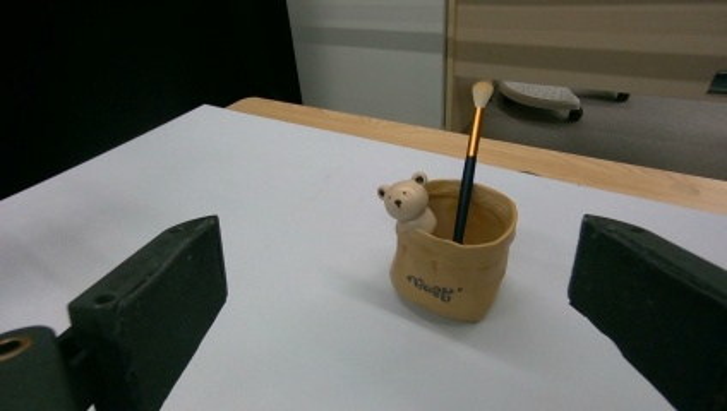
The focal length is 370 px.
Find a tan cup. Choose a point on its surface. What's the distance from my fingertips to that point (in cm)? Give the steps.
Where the fingertips would meet: at (392, 226), depth ≈ 11.2 cm
Tan cup: at (444, 273), depth ≈ 23.5 cm
Ahead = object depth - fingertip depth = 23.5 - 11.2 = 12.3 cm
Right of the fingertips ≈ 4.3 cm
Down from the fingertips ≈ 3.7 cm
Distance = √(ahead² + right² + down²) = √(12.3² + 4.3² + 3.7²) = 13.5 cm
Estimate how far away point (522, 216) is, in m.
0.35
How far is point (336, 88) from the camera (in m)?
1.72
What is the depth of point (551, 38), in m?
1.22
